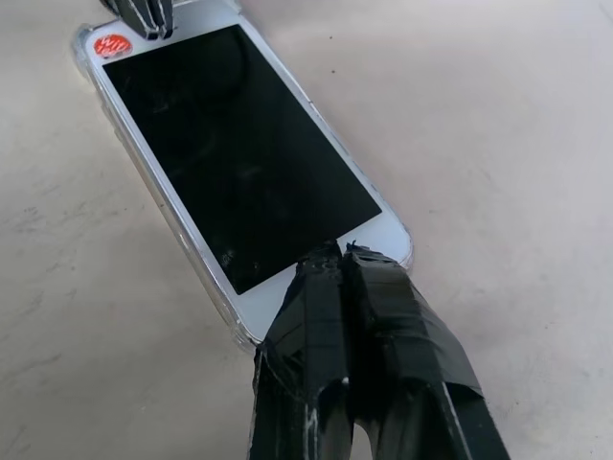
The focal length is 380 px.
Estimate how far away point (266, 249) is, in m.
0.099
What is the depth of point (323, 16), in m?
0.138
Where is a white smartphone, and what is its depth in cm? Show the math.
Position in the image: (252, 179)
Opposite edges: (155, 199), (313, 107)
Size in pixels = sqrt((313 - 155)^2 + (199 - 107)^2) = 183 px
Actual size ≈ 5.6 cm
Depth = focal length * actual size / size in pixels = 380 * 5.6 / 183 = 11.6 cm
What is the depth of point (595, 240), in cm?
12.1
